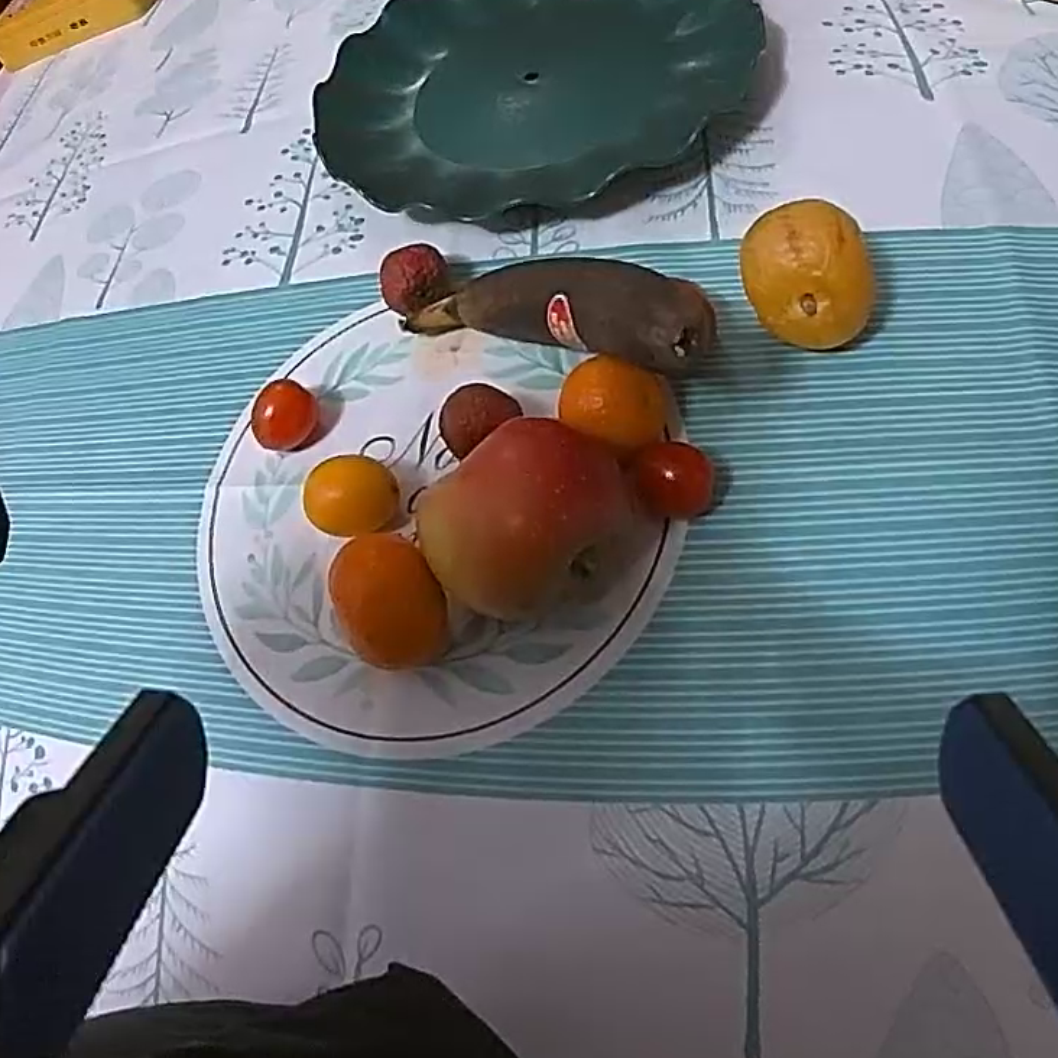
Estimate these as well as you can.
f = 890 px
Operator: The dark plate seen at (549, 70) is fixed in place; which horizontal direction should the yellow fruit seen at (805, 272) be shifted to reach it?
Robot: left
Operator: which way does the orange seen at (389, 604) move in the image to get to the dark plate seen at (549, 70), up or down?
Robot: up
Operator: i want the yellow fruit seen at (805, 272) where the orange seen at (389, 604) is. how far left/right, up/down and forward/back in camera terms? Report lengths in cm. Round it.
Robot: left 14 cm; down 11 cm; back 2 cm
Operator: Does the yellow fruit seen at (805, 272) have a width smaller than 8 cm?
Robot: yes
